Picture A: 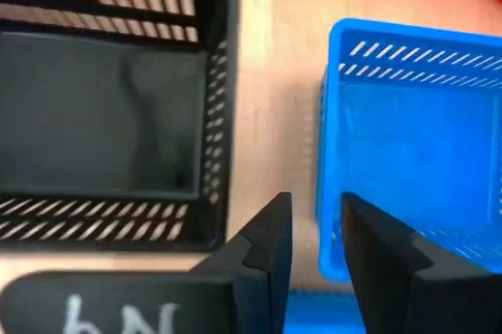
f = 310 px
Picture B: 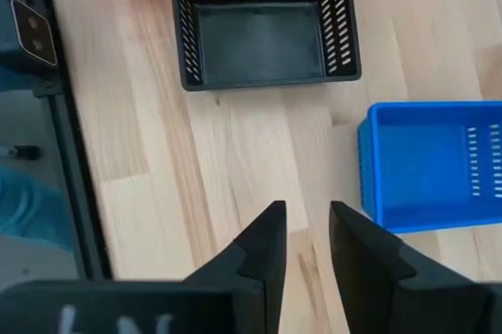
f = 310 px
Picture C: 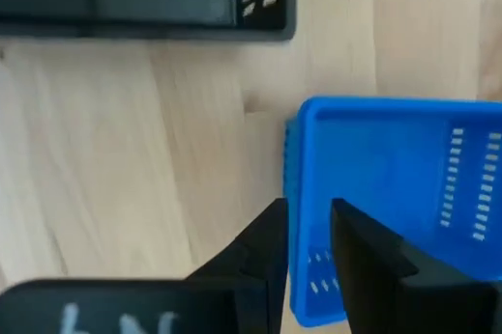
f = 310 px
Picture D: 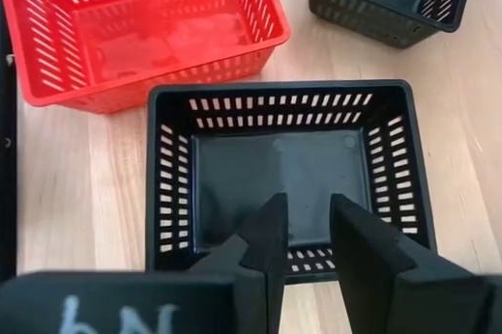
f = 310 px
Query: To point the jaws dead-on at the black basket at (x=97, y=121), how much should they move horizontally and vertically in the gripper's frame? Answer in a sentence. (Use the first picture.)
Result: Aiming the tool tip at the black basket at (x=97, y=121) without moving forward requires 4in left and 1in up.
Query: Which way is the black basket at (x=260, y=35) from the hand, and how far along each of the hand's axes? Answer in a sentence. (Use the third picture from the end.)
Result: Measured from the fingertips in the gripper frame, the black basket at (x=260, y=35) lies 1in left, 3in up and 10in forward.
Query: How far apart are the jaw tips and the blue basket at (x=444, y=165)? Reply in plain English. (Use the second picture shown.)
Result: Straight-line range from the fingertips to the blue basket at (x=444, y=165): 12in.
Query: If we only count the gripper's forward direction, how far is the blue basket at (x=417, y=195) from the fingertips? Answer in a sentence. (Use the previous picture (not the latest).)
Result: Projected onto the approach axis, the distance from the fingertips to the blue basket at (x=417, y=195) comes to 5in.
